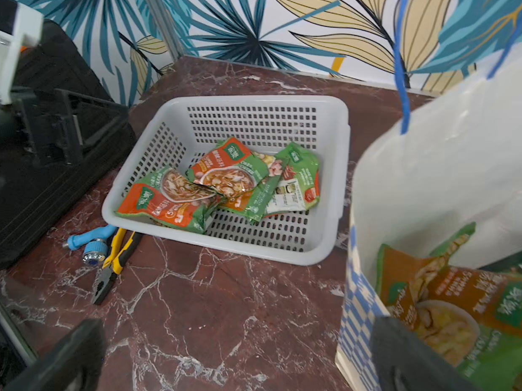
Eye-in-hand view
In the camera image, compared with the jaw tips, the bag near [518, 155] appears higher.
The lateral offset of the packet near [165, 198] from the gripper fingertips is 4.6 inches left.
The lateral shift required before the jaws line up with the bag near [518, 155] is 10.6 inches right.
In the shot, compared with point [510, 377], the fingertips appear higher.
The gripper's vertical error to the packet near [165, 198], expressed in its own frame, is 6.2 inches down.
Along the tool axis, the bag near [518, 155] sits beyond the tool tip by 7.4 inches.
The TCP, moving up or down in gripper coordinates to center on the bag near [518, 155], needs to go 0.9 inches down.
